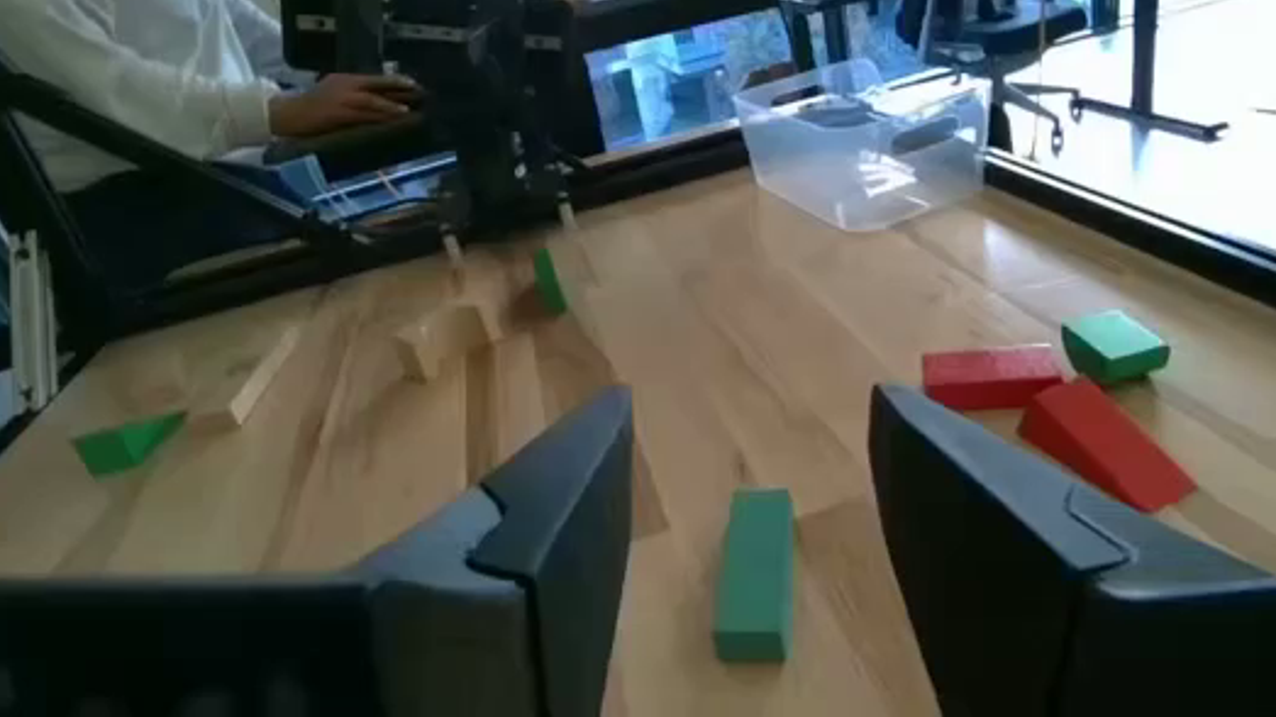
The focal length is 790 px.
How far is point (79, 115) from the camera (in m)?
0.615
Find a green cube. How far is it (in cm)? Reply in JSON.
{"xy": [115, 449], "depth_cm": 47.7}
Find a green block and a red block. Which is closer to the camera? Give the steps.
Green block: at (755, 571), depth ≈ 29.4 cm
Red block: at (1074, 425), depth ≈ 32.6 cm
Compare the depths: 29.4 < 32.6
Closer to the camera: green block
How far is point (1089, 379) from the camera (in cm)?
37.3
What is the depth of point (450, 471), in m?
0.410
